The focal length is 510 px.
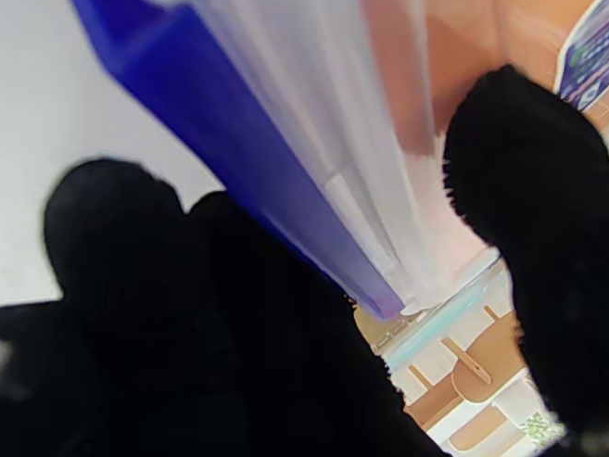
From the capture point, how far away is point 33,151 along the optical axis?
13.0 centimetres

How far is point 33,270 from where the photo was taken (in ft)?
0.522

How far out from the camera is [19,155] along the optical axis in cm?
12.9

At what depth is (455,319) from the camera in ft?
1.943

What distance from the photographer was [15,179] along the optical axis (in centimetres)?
13.3

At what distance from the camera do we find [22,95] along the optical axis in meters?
0.119

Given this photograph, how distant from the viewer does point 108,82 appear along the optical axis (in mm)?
130

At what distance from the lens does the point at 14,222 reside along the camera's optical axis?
0.466 ft

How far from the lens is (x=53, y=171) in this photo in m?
0.138

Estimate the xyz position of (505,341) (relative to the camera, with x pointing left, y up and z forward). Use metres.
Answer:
(-0.233, -0.131, 0.572)

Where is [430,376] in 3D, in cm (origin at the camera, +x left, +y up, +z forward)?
(-14.4, -16.9, 56.9)

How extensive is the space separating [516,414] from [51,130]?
1.776 ft

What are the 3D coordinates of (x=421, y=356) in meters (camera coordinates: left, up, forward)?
(-0.136, -0.149, 0.582)
